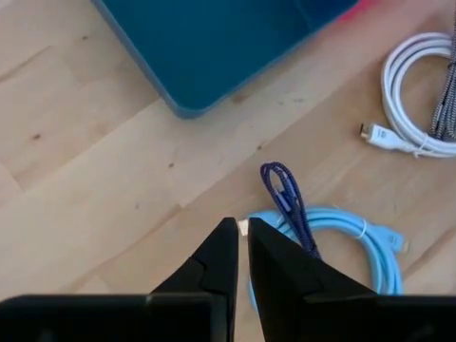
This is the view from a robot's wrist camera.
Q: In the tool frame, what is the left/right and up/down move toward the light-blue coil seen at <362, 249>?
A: It's 13.7 cm to the right and 11.8 cm down.
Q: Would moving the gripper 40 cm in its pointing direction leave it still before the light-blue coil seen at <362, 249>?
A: no
